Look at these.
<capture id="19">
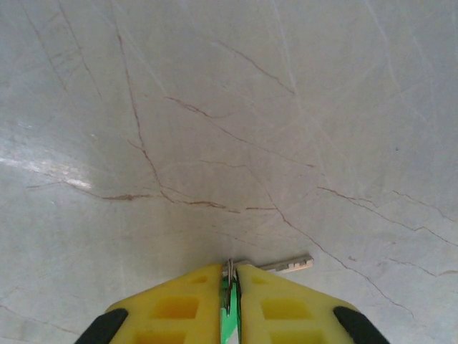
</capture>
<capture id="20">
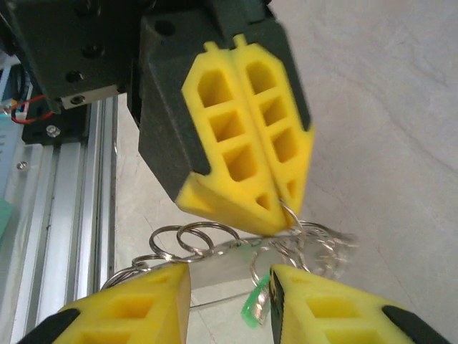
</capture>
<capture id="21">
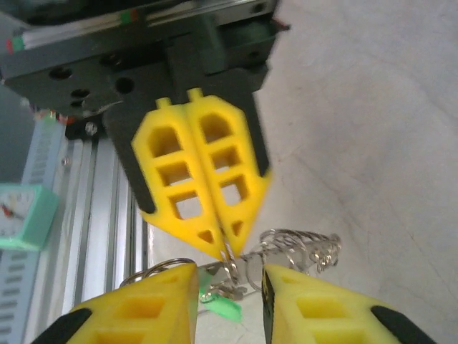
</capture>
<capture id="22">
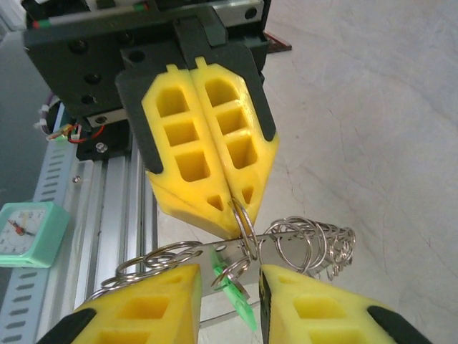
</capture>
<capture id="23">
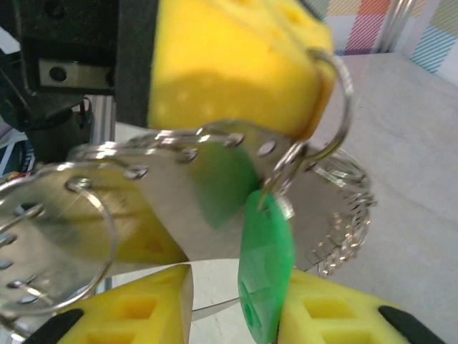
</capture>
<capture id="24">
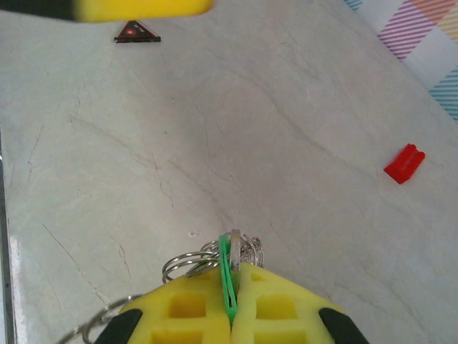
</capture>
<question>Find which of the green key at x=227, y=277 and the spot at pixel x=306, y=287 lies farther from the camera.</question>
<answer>The spot at pixel x=306, y=287.</answer>
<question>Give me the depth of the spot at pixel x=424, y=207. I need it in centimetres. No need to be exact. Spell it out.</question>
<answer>Thirty-nine centimetres.</answer>
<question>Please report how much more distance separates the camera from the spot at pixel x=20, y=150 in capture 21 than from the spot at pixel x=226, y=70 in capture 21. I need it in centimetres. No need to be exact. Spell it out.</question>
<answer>Twenty-five centimetres.</answer>
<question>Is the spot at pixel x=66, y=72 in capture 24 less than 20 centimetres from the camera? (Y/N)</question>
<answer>N.</answer>
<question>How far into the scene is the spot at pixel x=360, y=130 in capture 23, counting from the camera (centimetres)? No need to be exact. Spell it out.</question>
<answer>Forty-eight centimetres.</answer>
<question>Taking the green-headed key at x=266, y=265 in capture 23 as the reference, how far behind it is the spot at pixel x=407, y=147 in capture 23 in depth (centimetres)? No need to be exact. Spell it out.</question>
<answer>Thirty-eight centimetres.</answer>
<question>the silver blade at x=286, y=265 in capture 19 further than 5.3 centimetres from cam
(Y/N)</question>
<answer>Y.</answer>
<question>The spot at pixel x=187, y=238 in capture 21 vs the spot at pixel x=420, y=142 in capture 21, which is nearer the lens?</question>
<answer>The spot at pixel x=187, y=238 in capture 21.</answer>
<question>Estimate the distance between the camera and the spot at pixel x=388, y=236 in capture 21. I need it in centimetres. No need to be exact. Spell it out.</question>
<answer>Twenty-seven centimetres.</answer>
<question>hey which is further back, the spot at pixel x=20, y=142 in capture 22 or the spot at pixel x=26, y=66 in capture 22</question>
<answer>The spot at pixel x=26, y=66 in capture 22.</answer>
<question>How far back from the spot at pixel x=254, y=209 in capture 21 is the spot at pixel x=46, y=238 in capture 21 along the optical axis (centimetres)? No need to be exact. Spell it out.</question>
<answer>Eighteen centimetres.</answer>
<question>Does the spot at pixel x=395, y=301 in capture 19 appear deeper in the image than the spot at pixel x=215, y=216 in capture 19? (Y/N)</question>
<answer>Y.</answer>
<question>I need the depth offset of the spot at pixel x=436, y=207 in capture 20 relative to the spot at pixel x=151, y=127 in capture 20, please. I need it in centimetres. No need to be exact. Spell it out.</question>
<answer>Twenty-one centimetres.</answer>
